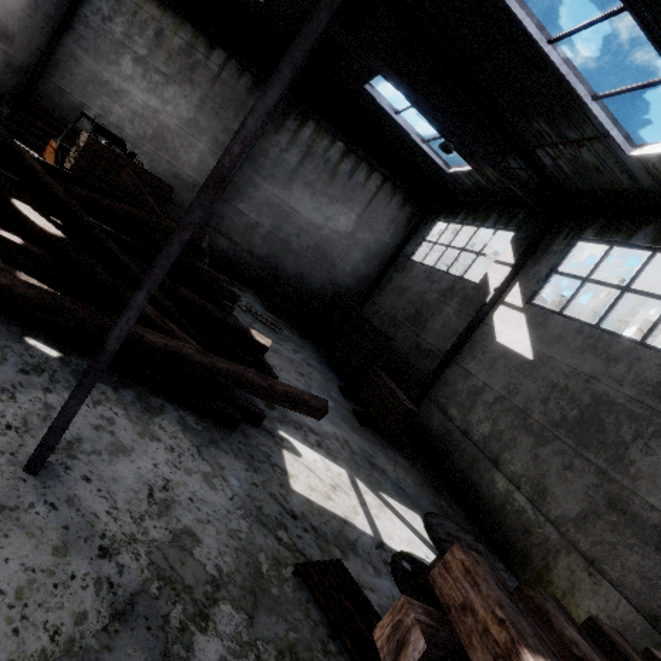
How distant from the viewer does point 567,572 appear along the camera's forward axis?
8117 millimetres

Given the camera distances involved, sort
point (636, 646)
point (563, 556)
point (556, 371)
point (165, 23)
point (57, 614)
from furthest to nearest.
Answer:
point (165, 23) > point (556, 371) > point (563, 556) > point (636, 646) > point (57, 614)

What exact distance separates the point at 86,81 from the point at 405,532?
18475mm

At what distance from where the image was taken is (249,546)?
4.62 metres

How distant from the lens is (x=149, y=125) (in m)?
17.0

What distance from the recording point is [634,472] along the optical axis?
8.08 metres

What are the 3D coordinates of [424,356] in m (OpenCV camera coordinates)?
(2.92, 0.76, 14.88)

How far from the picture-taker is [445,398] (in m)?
12.9

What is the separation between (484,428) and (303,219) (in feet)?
39.0

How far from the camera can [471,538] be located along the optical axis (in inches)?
264

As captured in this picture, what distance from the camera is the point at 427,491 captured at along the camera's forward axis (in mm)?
10000

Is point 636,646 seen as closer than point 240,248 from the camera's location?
Yes

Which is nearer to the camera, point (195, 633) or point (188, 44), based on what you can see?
point (195, 633)

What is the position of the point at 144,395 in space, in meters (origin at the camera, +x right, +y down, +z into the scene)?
(-2.45, 0.84, 5.80)

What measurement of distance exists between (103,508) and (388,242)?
59.9 ft

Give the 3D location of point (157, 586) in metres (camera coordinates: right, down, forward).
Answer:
(-1.34, 1.95, 3.50)

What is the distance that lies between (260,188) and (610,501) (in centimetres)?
1567

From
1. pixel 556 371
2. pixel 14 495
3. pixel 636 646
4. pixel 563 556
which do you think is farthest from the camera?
pixel 556 371

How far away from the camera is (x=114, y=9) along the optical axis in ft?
51.1

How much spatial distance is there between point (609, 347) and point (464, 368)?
12.7ft

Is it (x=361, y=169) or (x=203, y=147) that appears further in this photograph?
(x=361, y=169)

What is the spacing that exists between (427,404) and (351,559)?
8.20m

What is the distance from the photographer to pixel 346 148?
19.0 metres
